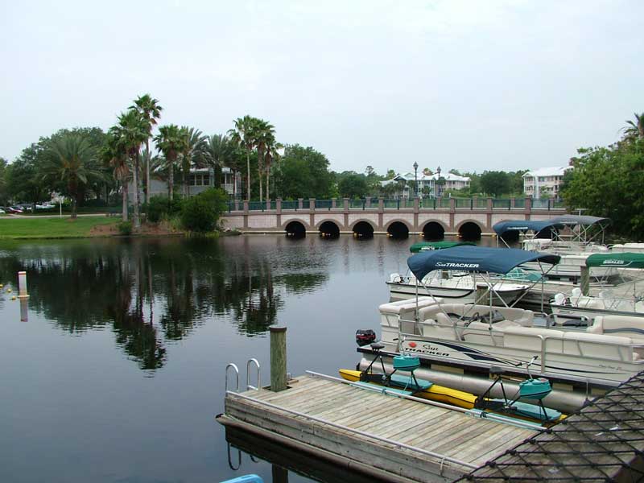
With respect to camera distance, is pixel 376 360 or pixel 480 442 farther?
pixel 376 360

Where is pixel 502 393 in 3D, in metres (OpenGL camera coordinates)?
(4.65, -3.90, -16.50)

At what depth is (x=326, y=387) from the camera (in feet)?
54.2

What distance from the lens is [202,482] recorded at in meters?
14.1

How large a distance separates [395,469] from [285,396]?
4409mm

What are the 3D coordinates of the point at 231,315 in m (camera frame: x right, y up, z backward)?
(-4.43, -3.65, -31.39)

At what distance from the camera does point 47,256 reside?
199ft

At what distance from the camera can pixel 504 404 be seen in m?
15.2

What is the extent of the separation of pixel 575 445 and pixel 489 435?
369cm

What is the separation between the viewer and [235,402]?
15.7 metres

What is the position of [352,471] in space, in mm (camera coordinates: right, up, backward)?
(625, -4632, -12922)

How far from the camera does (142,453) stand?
50.8ft

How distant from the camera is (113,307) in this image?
34.4 metres

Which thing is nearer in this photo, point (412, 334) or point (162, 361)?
point (412, 334)

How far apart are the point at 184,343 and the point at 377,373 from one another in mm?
10155

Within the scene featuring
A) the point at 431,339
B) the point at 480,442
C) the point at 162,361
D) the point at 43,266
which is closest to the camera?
the point at 480,442

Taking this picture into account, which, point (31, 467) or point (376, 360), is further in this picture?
point (376, 360)

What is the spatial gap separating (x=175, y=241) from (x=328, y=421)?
6351 cm

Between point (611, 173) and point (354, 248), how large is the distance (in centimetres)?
2593

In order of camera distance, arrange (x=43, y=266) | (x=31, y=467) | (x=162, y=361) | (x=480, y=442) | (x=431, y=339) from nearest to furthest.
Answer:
(x=480, y=442) < (x=31, y=467) < (x=431, y=339) < (x=162, y=361) < (x=43, y=266)

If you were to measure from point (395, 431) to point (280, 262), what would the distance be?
135 feet

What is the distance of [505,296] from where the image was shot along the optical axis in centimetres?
3109

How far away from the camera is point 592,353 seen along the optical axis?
52.9 ft
